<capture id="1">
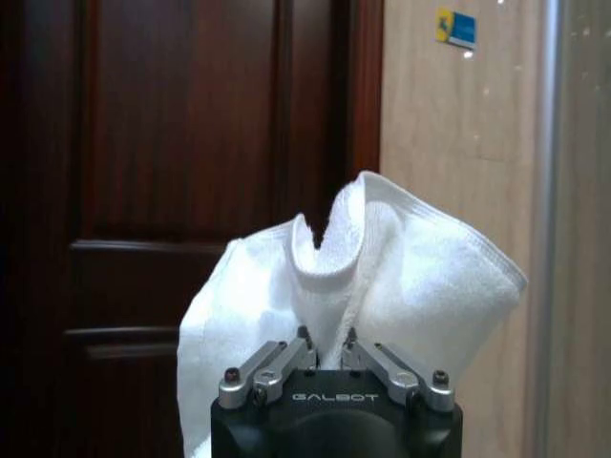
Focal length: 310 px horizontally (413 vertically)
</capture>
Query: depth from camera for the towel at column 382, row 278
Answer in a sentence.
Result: The towel at column 382, row 278 appears at a camera distance of 20.8 cm.
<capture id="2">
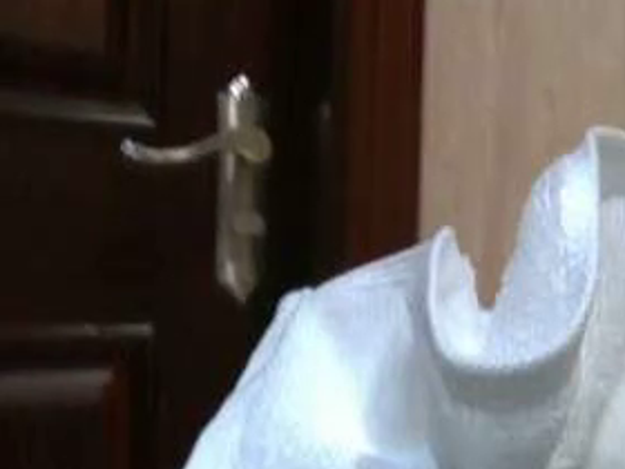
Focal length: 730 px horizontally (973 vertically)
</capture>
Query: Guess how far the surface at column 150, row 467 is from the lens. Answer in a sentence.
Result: From the viewpoint of this photo, the surface at column 150, row 467 is 66.5 cm away.
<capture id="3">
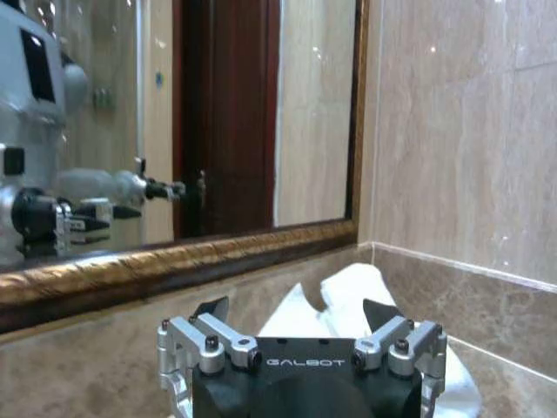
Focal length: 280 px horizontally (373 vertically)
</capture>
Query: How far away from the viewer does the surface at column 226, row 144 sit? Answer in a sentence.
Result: Relative to the camera, the surface at column 226, row 144 sits at a depth of 107.2 cm.
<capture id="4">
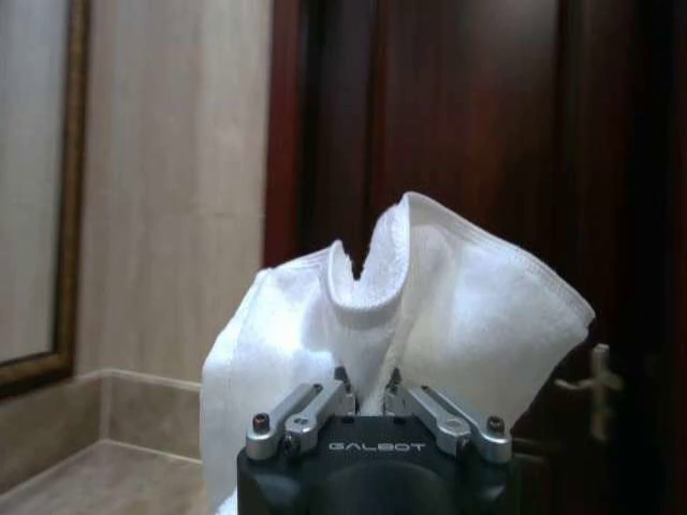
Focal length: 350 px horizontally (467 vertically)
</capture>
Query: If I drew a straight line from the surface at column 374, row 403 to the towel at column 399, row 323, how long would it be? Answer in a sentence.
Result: Measured point to point, the surface at column 374, row 403 and the towel at column 399, row 323 are 3.6 cm apart.
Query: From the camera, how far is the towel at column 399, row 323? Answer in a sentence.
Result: Relative to the camera, the towel at column 399, row 323 sits at a depth of 19.7 cm.
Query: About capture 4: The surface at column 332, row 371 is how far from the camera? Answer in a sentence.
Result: The distance from the camera to the surface at column 332, row 371 comes out to 20.5 cm.
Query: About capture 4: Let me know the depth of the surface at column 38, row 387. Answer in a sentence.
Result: The camera is separated from the surface at column 38, row 387 by 63.5 cm.
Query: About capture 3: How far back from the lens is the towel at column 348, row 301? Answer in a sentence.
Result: The estimated depth of the towel at column 348, row 301 from the camera is 47.8 cm.
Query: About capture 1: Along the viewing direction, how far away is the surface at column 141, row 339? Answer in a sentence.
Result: Seen from the camera, the surface at column 141, row 339 lies at a depth of 66.5 cm.
